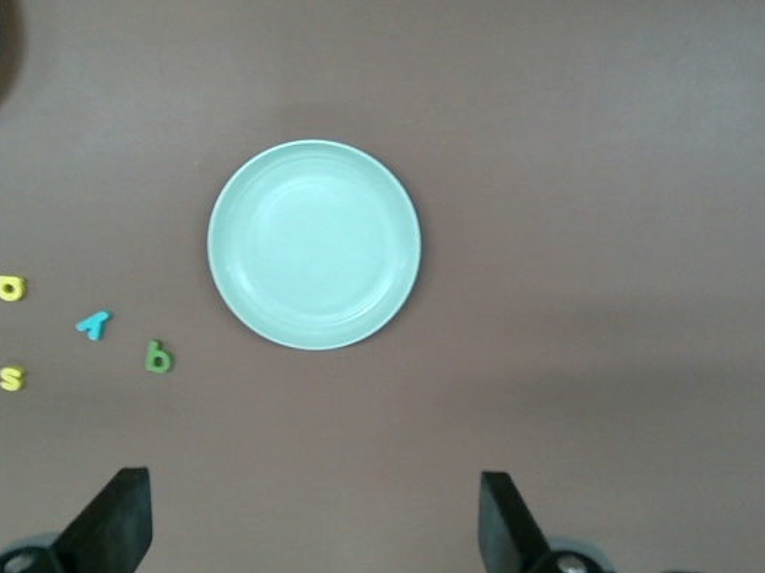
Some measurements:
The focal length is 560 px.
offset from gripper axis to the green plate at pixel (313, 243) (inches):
left 1.1, then up 2.0
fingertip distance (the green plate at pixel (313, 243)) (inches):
15.5
